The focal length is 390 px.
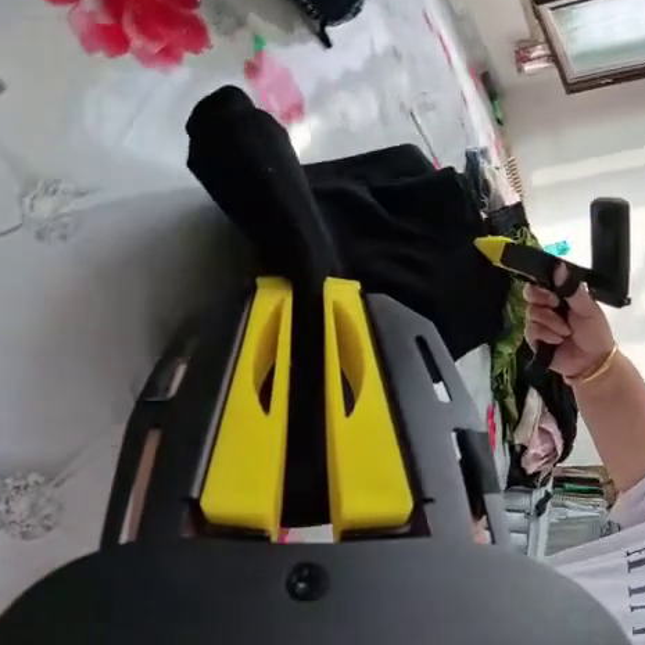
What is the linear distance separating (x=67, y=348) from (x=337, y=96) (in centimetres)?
43.9

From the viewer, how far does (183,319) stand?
0.252m

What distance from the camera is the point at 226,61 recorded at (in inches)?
11.55

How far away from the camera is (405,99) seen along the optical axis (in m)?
0.674

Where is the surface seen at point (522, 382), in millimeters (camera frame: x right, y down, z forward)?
(605, 192, 1098)

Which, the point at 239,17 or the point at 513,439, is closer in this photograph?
the point at 239,17

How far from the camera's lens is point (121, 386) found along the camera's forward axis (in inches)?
8.40

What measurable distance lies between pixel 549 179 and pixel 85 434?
8.322 feet

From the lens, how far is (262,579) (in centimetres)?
5.1

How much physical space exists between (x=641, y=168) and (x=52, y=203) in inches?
102.31

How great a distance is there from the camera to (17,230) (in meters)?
0.164

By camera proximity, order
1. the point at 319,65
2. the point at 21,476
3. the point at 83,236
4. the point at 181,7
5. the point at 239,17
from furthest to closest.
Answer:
the point at 319,65 > the point at 239,17 > the point at 181,7 > the point at 83,236 > the point at 21,476

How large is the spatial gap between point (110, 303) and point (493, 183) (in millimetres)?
1212

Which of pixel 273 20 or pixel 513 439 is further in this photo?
pixel 513 439

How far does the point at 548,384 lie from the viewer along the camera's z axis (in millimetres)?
1109

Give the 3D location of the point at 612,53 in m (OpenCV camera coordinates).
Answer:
(1.736, -1.514, 1.546)

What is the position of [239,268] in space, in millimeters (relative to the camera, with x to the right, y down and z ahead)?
(-63, -41, 290)

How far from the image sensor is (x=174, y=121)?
0.250 meters

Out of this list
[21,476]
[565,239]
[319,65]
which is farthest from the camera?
[565,239]

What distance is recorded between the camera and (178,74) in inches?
9.91

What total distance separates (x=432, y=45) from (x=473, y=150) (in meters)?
0.362

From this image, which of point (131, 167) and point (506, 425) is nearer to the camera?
point (131, 167)

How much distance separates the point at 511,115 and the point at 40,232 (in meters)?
2.733
